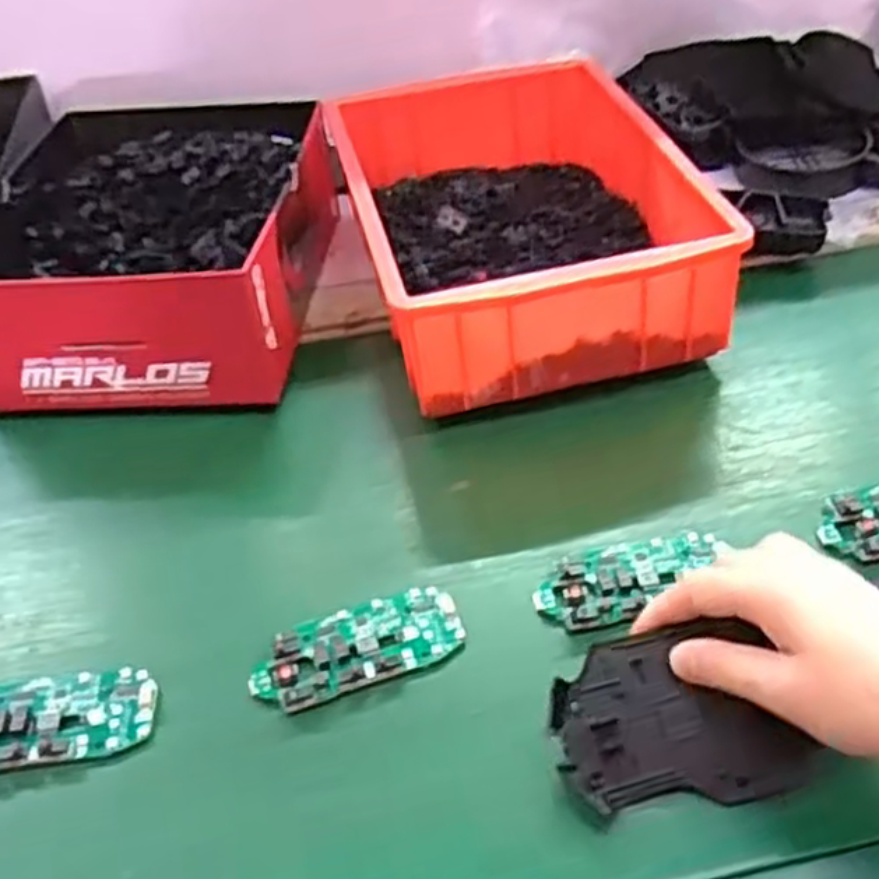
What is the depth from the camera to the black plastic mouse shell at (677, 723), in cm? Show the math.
Edges: (574, 798), (815, 740)
Actual size parallel to the image plane ≈ 10.5 cm
Size in the image = sqrt((815 - 574)^2 + (798 - 740)^2) = 248 px
Focal length ≈ 1020 px
Depth = focal length * actual size / size in the image = 1020 * 10.5 / 248 = 43.2 cm
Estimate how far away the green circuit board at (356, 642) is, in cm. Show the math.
Edges: (248, 686), (459, 613)
Actual size parallel to the image plane ≈ 10.5 cm
Size in the image = sqrt((459 - 248)^2 + (686 - 613)^2) = 223 px
Depth = focal length * actual size / size in the image = 1020 * 10.5 / 223 = 48.0 cm
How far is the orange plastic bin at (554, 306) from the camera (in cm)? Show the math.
Edges: (378, 295), (744, 217)
Actual size parallel to the image plane ≈ 24.5 cm
Size in the image = sqrt((744 - 378)^2 + (295 - 217)^2) = 374 px
Depth = focal length * actual size / size in the image = 1020 * 24.5 / 374 = 66.8 cm
